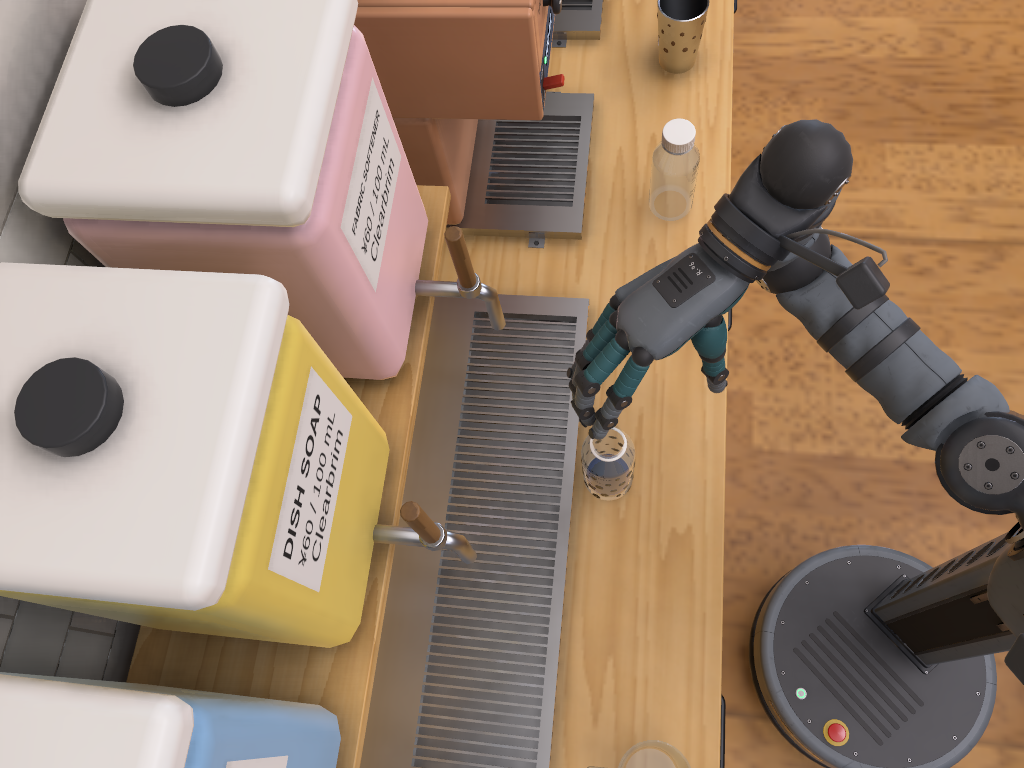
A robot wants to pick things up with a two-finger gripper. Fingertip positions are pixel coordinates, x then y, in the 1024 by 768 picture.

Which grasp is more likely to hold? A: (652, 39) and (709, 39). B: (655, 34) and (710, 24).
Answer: B

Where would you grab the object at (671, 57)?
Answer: [[653, 29], [709, 30]]

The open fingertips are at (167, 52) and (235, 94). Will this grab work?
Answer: No

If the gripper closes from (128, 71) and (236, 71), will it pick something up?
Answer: Yes

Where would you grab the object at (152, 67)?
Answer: [[134, 98], [229, 44]]

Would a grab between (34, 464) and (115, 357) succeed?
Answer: Yes

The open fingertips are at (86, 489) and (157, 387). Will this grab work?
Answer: No

